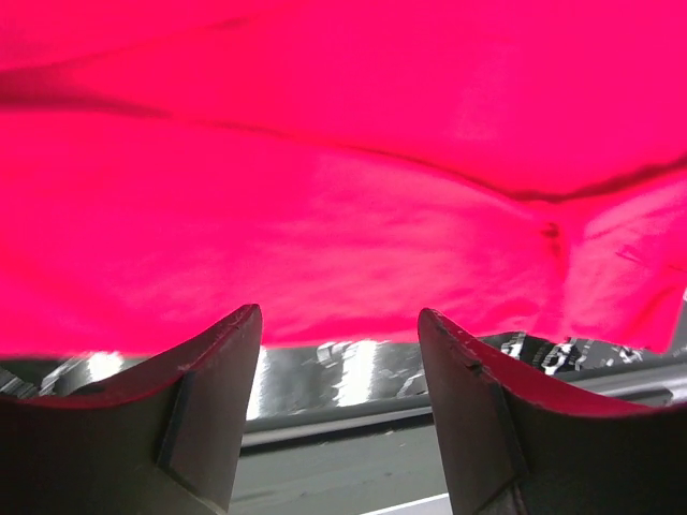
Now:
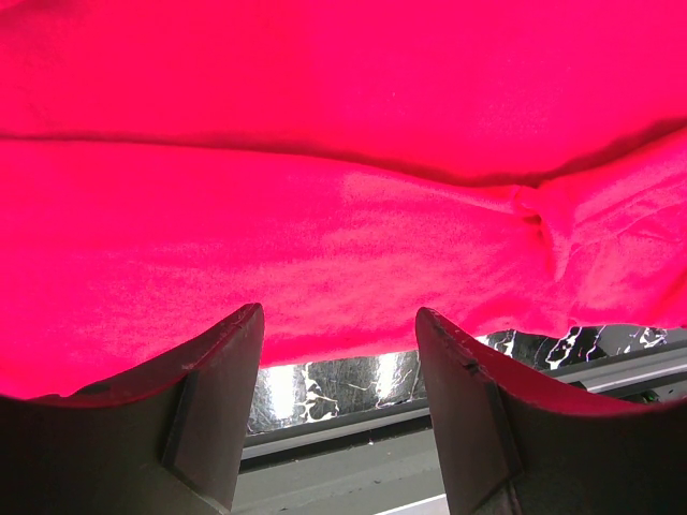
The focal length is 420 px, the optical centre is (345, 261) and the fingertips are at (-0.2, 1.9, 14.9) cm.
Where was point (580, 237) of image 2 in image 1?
[584, 253]
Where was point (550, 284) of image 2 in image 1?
[556, 293]
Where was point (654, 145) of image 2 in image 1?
[647, 179]
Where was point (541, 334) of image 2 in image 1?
[545, 338]
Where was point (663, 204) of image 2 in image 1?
[645, 233]
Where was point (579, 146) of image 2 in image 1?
[589, 176]
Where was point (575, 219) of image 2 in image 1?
[583, 235]
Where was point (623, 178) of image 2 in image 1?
[621, 205]
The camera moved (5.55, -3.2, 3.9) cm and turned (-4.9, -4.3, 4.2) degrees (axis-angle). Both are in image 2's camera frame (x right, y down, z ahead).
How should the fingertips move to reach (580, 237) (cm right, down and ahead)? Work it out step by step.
In image 1: (584, 253)
Lens distortion: small
With the camera's turn undone = (584, 253) rotated by (4.9, 4.3, -4.2) degrees = (627, 196)
Disparity in x = 627 − 580 = 47 px
Pixels from centre = 627 − 345 = 282 px
Depth = (focal length × move right − pixels from centre × move ahead) / disparity = (420 × 5.55 − 282 × 3.9) / 47 = (2331 − 1099.8) / 47 = 1231.2 / 47 = 26.2 cm
Right of the camera = (x − centre x) × depth / focal length = (580 − 345) × 26.2 / 420 = 14.7 cm
Down from the camera = (y − centre y) × depth / focal length = (237 − 261) × 26.2 / 420 = -1.5 cm
Offset = (right, down, depth) − fingertips = (14.7, -1.5, 26.2) − (-0.2, 1.9, 14.9) = (14.9, -3.4, 11.3) cm
Between the fingers? no
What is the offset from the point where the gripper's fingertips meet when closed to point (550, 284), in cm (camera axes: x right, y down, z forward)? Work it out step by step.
In image 1: (556, 293)
Lens distortion: small
With the camera's turn undone = (556, 293) rotated by (4.9, 4.3, -4.2) degrees = (597, 240)
Disparity in x = 597 − 550 = 47 px
Pixels from centre = 597 − 345 = 252 px
Depth = (focal length × move right − pixels from centre × move ahead) / disparity = (420 × 5.55 − 252 × 3.9) / 47 = (2331 − 982.8) / 47 = 1348.2 / 47 = 28.7 cm
Right of the camera = (x − centre x) × depth / focal length = (550 − 345) × 28.7 / 420 = 14.0 cm
Down from the camera = (y − centre y) × depth / focal length = (284 − 261) × 28.7 / 420 = 1.6 cm
Offset = (right, down, depth) − fingertips = (14.0, 1.6, 28.7) − (-0.2, 1.9, 14.9) = (14.2, -0.3, 13.8) cm
Between the fingers? no
